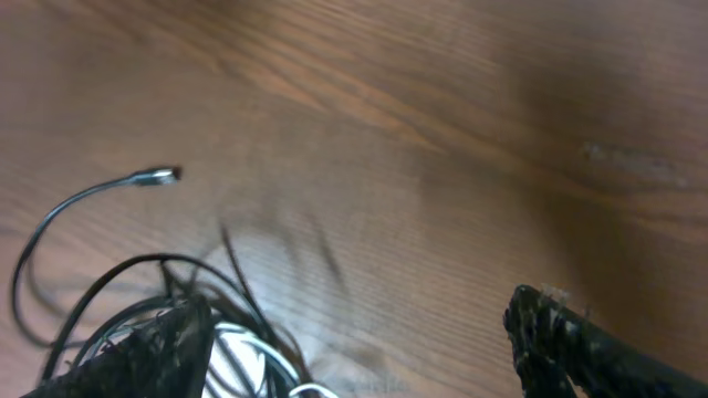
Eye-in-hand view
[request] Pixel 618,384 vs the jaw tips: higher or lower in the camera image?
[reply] lower
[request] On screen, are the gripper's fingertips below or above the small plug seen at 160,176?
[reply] below
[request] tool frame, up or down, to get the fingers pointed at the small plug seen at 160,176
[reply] down
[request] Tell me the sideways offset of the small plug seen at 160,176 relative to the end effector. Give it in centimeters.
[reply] 15.7 centimeters left
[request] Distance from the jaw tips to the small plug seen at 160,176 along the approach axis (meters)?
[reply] 0.201 meters
